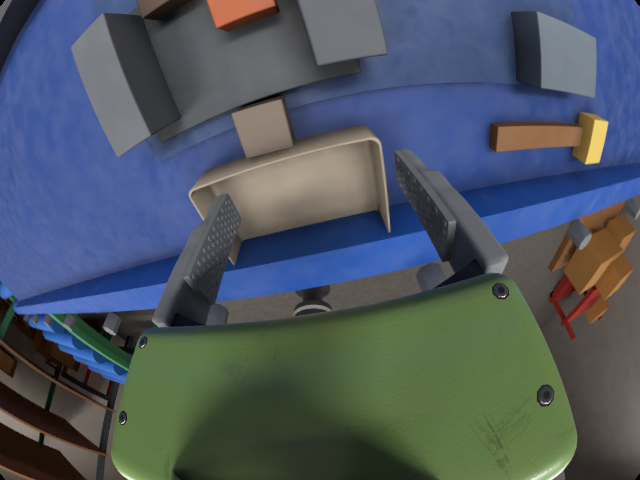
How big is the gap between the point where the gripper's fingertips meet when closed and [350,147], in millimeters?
129

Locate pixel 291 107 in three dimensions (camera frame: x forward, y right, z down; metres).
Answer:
(0.211, -0.028, -0.131)

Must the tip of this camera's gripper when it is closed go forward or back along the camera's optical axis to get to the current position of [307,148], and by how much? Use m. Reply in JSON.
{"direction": "forward", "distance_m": 0.063}

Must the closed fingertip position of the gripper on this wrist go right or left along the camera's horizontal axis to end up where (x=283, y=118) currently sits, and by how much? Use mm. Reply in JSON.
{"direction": "left", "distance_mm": 28}

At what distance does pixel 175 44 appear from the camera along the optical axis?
140 millimetres

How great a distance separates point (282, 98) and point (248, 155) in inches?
2.57

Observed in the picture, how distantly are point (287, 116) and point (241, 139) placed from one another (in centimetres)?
4.9

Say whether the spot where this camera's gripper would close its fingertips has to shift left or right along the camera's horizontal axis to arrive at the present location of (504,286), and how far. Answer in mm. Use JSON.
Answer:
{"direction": "right", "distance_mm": 45}

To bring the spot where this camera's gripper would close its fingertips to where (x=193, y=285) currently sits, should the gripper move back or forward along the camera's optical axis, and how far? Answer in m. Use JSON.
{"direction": "back", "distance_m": 0.048}

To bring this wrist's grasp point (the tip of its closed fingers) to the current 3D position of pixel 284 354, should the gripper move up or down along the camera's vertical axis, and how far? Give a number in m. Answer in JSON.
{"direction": "down", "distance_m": 0.056}

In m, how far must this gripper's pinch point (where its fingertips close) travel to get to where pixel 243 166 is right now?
0.11

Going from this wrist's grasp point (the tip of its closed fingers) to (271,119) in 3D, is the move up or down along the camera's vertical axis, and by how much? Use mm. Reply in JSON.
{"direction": "up", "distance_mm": 77}

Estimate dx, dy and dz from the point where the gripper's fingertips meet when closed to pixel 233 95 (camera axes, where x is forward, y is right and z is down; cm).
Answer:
(4.3, -7.6, -10.2)

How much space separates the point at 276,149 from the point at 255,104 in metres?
0.05

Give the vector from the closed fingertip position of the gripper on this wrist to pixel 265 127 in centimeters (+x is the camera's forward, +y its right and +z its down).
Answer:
(5.9, -4.6, -7.1)

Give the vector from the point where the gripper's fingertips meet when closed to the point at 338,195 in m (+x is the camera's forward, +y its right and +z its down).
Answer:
(0.144, 0.028, -0.021)

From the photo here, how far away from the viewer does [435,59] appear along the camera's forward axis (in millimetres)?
173

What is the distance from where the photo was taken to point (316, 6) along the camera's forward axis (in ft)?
0.33

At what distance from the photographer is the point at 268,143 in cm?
21.2

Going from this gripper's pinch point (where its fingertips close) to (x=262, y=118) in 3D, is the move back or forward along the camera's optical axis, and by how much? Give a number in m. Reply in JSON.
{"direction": "forward", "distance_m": 0.053}
